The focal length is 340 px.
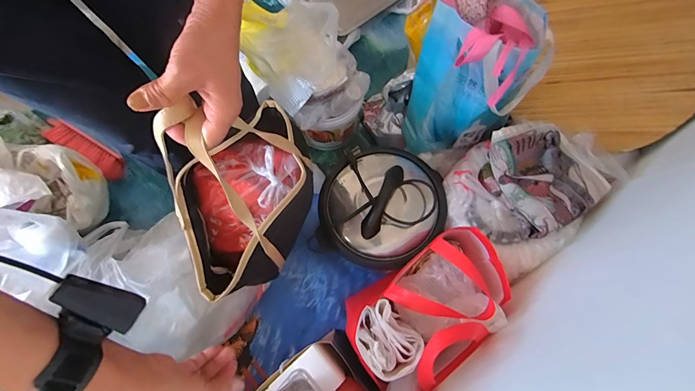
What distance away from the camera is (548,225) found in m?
0.614

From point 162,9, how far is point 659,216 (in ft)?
5.627

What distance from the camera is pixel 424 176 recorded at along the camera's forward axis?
752 mm

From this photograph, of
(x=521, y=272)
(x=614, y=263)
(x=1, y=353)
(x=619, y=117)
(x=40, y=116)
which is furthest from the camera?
(x=614, y=263)

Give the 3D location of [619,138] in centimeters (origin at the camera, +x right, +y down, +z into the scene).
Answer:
(60.8, -12.7, 76.0)

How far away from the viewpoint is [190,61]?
0.289m

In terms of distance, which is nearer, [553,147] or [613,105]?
[553,147]

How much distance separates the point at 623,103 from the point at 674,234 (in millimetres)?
872

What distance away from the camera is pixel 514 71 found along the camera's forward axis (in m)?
0.586

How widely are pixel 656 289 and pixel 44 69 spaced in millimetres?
1863

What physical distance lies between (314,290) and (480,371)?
18.29 inches

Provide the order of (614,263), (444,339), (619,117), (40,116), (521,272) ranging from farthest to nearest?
1. (614,263)
2. (40,116)
3. (619,117)
4. (521,272)
5. (444,339)

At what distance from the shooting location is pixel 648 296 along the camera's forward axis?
1314 mm

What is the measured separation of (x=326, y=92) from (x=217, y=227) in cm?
39.2

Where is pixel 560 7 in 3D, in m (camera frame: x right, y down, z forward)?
(0.511, -0.451, 0.816)

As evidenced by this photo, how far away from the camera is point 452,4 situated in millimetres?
632

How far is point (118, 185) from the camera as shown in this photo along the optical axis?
0.981 meters

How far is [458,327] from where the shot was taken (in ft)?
1.557

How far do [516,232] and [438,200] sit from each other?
6.49 inches

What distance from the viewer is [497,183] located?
682 mm

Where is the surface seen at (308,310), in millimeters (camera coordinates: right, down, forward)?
(-100, 297, 876)

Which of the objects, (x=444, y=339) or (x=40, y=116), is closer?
(x=444, y=339)

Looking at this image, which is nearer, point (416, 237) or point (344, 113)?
point (416, 237)
